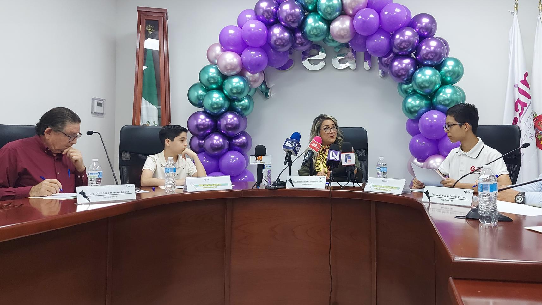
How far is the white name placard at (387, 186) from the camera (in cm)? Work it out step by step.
Endpoints: (366, 183), (404, 187)
Physical size ~ 20.4 cm
Apparent size = sqrt((404 - 366)**2 + (187 - 183)**2) = 38 px
Focal length ~ 390 px
Distance from the camera = focal length * physical size / apparent size = 390 * 20.4 / 38 = 209.4 cm
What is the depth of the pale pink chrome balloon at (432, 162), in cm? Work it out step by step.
Endpoints: (423, 167), (445, 157)
Physical size ~ 19.8 cm
Apparent size = sqrt((445 - 423)**2 + (167 - 157)**2) = 24 px
Distance from the camera = focal length * physical size / apparent size = 390 * 19.8 / 24 = 321.8 cm
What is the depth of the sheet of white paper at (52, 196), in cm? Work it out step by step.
Endpoints: (29, 197), (76, 197)
Physical size ~ 21.8 cm
Apparent size = 76 - 29 = 47 px
Distance from the camera = focal length * physical size / apparent size = 390 * 21.8 / 47 = 180.9 cm
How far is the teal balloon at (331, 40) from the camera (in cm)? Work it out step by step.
Endpoints: (327, 32), (342, 46)
Physical size ~ 18.6 cm
Apparent size = sqrt((342 - 327)**2 + (46 - 32)**2) = 21 px
Distance from the camera = focal length * physical size / apparent size = 390 * 18.6 / 21 = 345.4 cm
